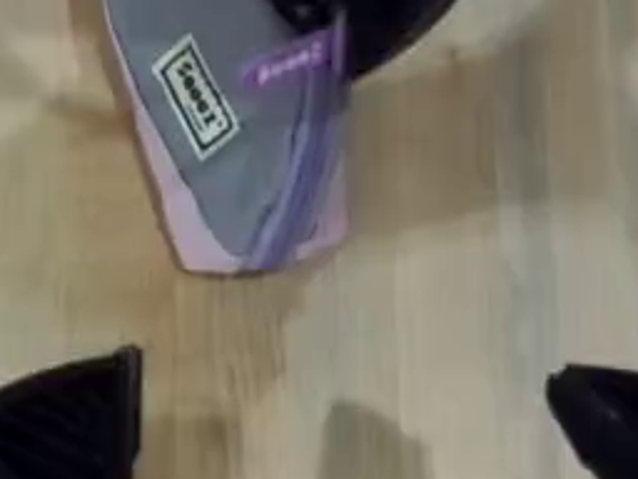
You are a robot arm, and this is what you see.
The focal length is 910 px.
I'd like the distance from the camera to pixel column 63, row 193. 0.358 m
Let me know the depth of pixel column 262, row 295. 0.367 m
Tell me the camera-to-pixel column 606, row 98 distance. 0.435 m
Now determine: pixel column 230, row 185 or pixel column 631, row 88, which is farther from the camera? pixel column 631, row 88
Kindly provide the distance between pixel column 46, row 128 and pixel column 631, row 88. 0.256 m
